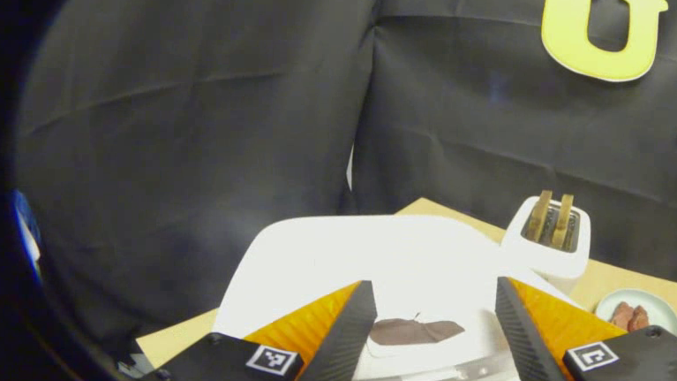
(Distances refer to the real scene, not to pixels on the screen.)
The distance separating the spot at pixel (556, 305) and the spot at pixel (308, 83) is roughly 79 cm.
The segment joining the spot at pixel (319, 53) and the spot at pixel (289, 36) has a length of 11 cm.
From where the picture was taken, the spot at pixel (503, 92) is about 56 cm away.
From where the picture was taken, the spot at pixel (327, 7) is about 65 cm away.
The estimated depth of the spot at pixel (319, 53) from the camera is 72 cm.
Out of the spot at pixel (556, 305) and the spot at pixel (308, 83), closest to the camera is the spot at pixel (556, 305).
